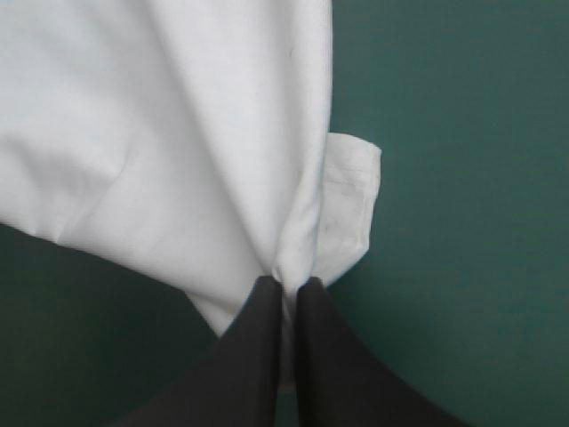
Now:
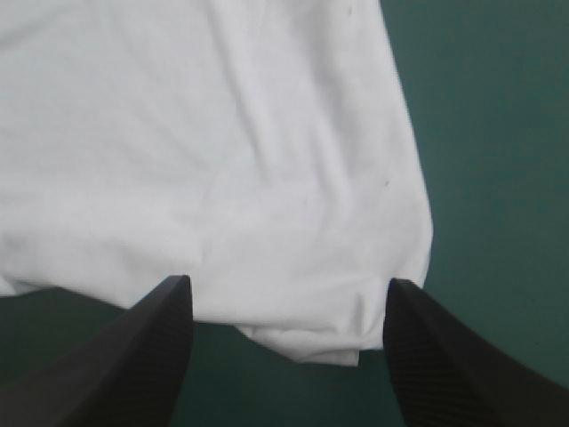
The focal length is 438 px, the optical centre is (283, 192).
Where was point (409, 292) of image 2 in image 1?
on the gripper
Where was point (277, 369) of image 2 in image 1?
out of view
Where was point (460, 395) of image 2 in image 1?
on the gripper
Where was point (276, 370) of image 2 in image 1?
out of view
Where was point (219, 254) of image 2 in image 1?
out of view
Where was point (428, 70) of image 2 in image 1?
[430, 182]
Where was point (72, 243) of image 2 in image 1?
out of view
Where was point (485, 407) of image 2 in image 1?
on the gripper
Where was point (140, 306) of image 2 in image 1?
on the gripper
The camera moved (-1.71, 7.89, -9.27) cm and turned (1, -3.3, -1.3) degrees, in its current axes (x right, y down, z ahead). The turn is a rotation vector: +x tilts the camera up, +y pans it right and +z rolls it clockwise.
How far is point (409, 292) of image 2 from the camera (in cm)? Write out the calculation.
In image 1: it moves with the camera, so can't triangulate
Estimated depth ≈ 10.8 cm
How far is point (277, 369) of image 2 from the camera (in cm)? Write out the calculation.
In image 1: out of view, so can't triangulate
Estimated depth ≈ 27.1 cm
